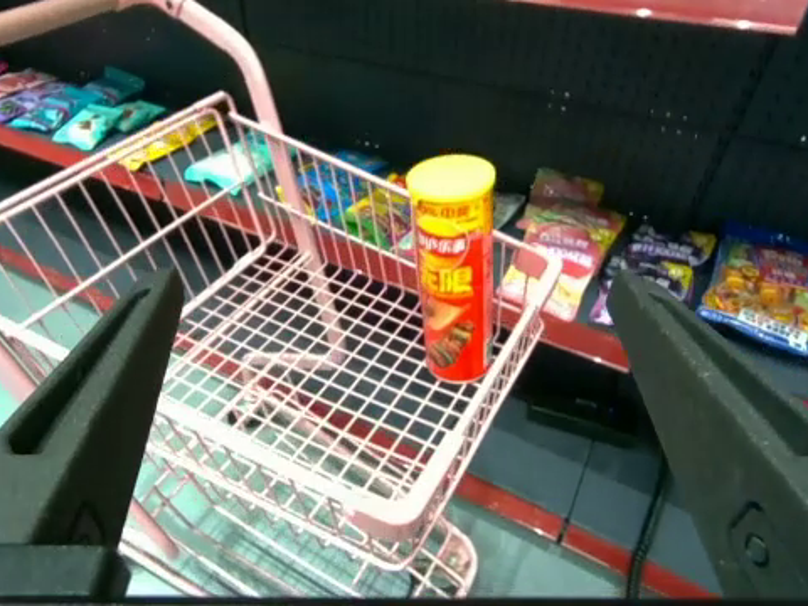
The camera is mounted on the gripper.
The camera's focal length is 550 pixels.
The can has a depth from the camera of 17.8 inches.
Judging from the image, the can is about 8.3 inches long.
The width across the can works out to 2.4 inches.
